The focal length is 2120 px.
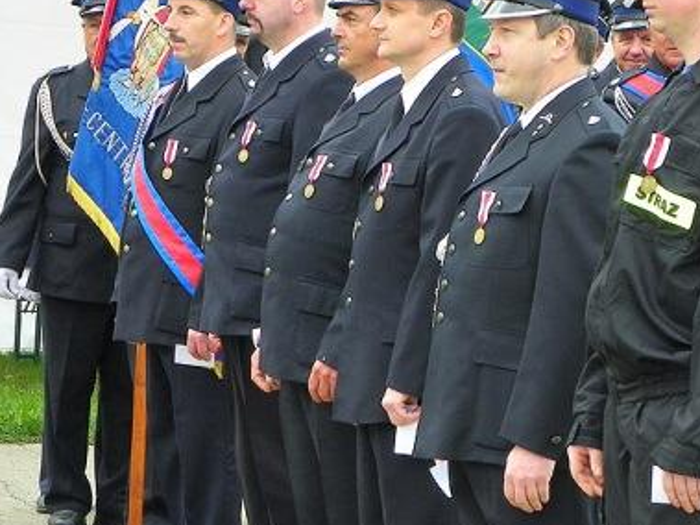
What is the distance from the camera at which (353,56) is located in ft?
19.4

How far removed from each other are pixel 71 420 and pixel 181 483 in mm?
1659

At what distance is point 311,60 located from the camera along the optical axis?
6.49 meters

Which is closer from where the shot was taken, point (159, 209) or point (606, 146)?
point (606, 146)

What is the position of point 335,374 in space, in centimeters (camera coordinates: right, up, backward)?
(-4, -29, -556)

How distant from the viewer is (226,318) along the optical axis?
647cm

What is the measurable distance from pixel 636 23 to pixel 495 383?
12.6ft

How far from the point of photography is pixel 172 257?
703 cm

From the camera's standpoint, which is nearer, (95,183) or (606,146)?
(606,146)

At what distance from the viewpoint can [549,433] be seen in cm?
457

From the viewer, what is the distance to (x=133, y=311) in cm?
728

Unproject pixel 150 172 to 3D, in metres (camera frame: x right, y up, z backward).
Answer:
(-0.68, 0.30, -7.20)

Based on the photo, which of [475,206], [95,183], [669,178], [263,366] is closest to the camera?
[669,178]

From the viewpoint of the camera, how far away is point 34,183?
8.71 metres

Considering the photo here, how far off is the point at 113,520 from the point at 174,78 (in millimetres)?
2003

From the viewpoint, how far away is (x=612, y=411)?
14.0ft

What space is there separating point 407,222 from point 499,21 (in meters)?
0.71

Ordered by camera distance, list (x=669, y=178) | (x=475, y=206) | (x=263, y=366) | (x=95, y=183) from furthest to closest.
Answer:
(x=95, y=183), (x=263, y=366), (x=475, y=206), (x=669, y=178)

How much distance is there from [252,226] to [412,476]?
1400 millimetres

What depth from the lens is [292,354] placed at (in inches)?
233

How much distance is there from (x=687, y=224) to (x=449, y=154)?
1.26 m

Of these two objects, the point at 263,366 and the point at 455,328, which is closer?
the point at 455,328

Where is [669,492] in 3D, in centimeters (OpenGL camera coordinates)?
(60, -44, -404)
